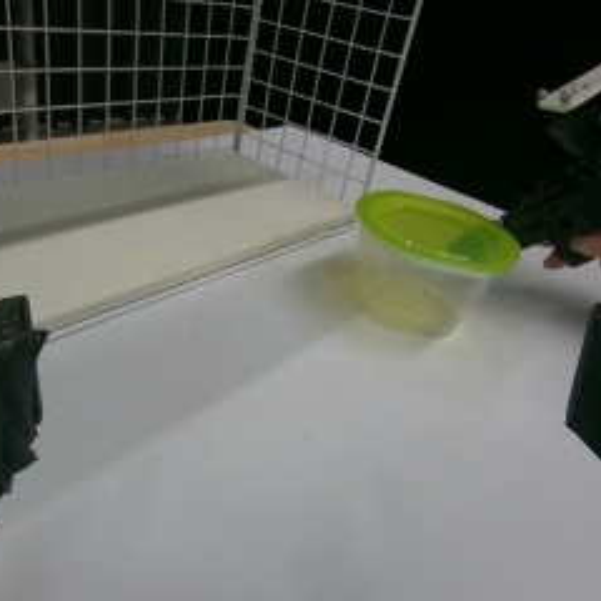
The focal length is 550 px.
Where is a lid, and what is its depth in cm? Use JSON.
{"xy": [439, 231], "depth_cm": 39.1}
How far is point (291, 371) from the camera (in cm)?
29.7
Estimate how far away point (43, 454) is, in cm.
22.3
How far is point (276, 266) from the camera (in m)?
0.397
